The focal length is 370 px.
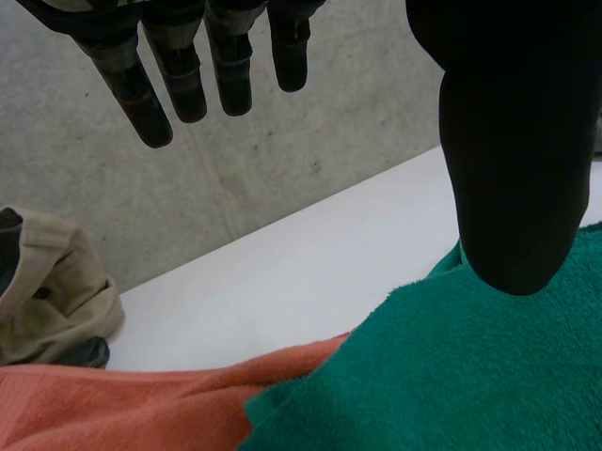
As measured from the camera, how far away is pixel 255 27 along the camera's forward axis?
66.3 cm

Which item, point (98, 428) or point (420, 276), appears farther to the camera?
point (420, 276)

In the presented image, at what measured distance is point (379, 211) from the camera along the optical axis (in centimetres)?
64.0

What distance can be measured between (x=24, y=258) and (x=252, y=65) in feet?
1.625

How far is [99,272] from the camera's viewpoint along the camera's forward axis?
0.479 m

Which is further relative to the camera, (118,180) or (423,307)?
(118,180)

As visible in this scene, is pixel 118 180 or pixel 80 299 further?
pixel 118 180

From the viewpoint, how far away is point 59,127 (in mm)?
556

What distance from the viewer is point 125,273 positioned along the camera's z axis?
25.26 inches

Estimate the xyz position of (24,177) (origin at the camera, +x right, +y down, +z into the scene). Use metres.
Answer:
(-0.415, -0.077, 0.548)

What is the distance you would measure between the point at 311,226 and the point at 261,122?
224 mm

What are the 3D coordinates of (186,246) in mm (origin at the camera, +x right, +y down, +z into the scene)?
(-213, 33, 683)

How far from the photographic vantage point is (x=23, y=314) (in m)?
0.410

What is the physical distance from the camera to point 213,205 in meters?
0.692

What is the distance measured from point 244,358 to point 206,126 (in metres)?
0.435

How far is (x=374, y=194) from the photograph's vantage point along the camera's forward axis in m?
0.730

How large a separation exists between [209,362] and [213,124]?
432 millimetres
